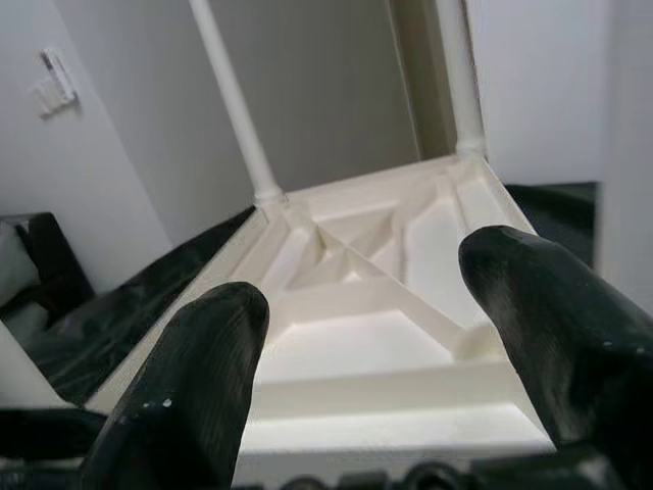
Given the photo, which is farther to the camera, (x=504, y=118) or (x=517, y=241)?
(x=504, y=118)

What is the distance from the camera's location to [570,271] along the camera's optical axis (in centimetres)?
7.0

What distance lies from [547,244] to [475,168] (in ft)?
1.397

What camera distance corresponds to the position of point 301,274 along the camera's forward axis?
1.398 feet

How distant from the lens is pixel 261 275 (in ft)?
1.455

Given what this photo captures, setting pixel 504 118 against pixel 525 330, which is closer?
pixel 525 330

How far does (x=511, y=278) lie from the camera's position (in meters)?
0.078

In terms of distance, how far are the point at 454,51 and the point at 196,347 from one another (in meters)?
0.499

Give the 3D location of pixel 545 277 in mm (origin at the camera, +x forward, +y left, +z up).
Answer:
(71, -37, -6)

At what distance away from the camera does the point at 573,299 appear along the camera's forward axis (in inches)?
2.53

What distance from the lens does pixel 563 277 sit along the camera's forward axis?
2.72 inches

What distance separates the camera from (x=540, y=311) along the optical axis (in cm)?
6.8

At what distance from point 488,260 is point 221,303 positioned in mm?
56

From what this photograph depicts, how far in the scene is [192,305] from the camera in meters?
0.083

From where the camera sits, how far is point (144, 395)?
0.205 feet

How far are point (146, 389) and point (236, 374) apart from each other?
17 mm

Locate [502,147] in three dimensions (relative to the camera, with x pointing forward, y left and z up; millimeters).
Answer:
(455, -194, 102)

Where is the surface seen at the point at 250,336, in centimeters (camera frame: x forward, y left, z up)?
(8.5, 1.6, -2.0)

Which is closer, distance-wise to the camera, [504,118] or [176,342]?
[176,342]
